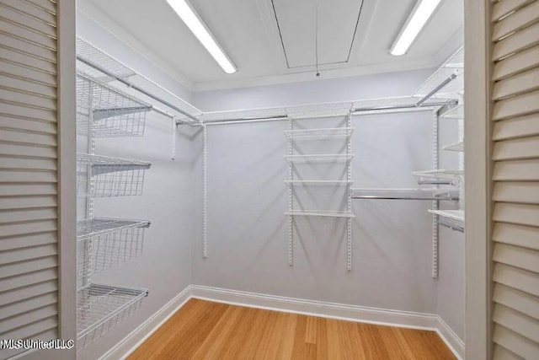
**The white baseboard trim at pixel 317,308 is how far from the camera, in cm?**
The white baseboard trim at pixel 317,308 sits about 285.0 cm away.

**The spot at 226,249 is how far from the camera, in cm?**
The spot at 226,249 sits about 313.6 cm away.

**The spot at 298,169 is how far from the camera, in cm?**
The spot at 298,169 sits about 294.1 cm away.

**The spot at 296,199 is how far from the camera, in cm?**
The spot at 296,199 sits about 294.1 cm away.

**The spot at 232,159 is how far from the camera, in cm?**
The spot at 232,159 sits about 314.1 cm away.

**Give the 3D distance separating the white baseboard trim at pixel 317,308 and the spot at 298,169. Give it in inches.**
~63.0 in

